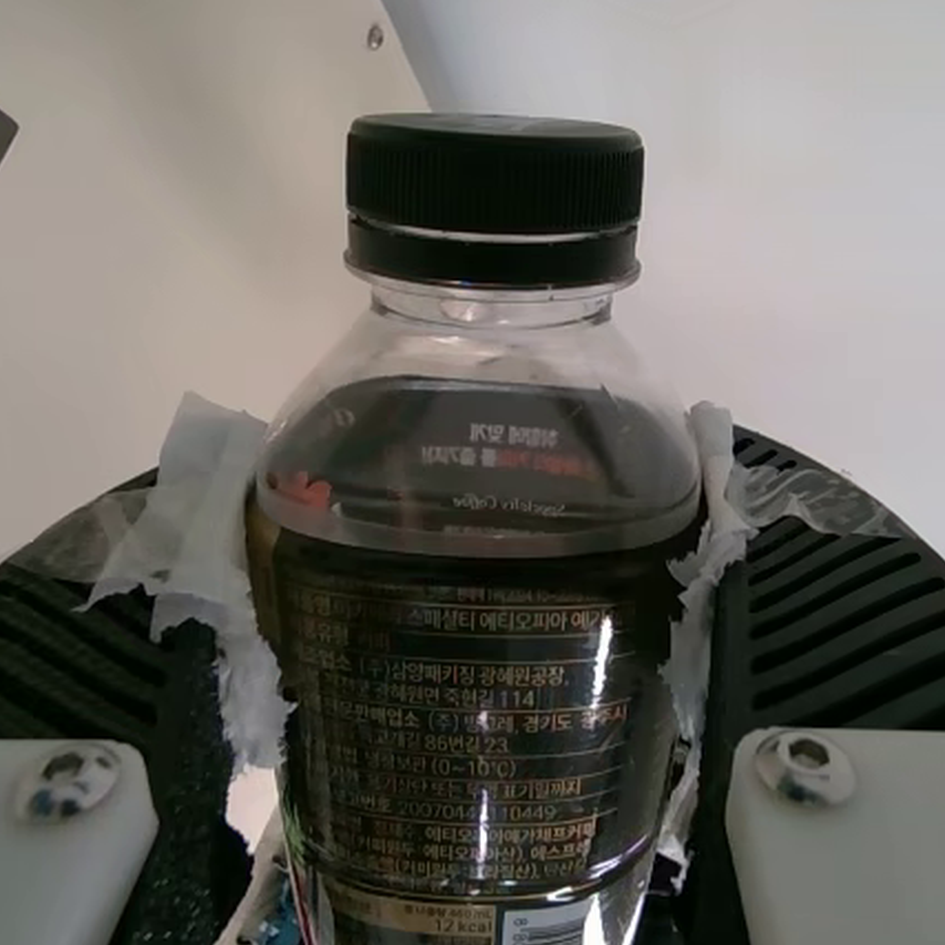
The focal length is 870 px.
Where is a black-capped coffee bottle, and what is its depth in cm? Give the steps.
Position in the image: (487, 636)
Endpoints: (246, 541), (702, 541)
Size in pixels = 702 - 246 = 456 px
True size ~ 5.3 cm
Distance = focal length * true size / size in pixels = 870 * 5.3 / 456 = 10.1 cm
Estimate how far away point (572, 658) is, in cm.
9.5
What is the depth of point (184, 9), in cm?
37.3
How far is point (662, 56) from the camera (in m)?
0.549
